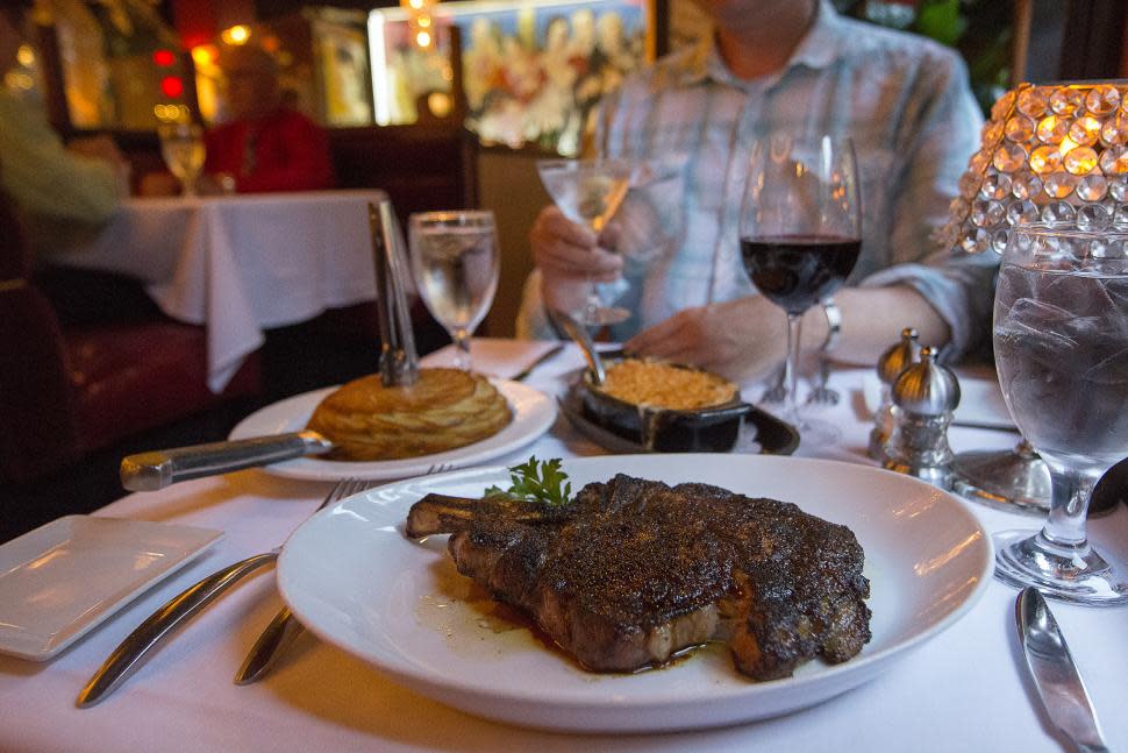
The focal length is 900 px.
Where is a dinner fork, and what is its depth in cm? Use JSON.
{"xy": [183, 613], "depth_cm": 43.3}
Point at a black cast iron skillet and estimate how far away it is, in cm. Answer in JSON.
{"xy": [670, 424], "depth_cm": 62.8}
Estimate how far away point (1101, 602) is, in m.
0.43
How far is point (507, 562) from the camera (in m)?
0.41
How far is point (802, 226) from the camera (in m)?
0.74
